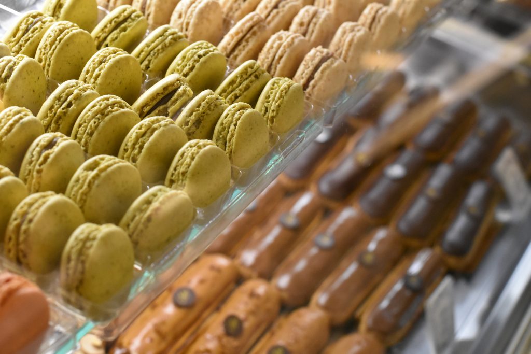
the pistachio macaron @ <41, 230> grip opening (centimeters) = 4
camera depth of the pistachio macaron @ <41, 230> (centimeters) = 48
